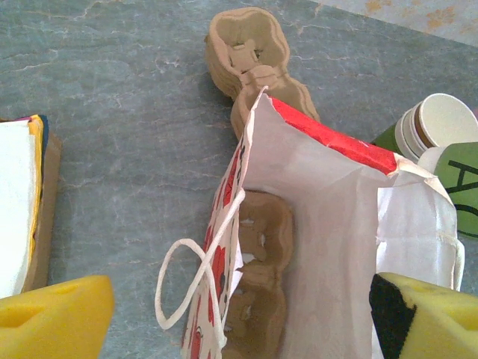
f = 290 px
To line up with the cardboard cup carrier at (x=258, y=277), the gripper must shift right.
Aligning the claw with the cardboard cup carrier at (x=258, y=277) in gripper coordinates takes 2.4 cm to the right and 19.9 cm down.
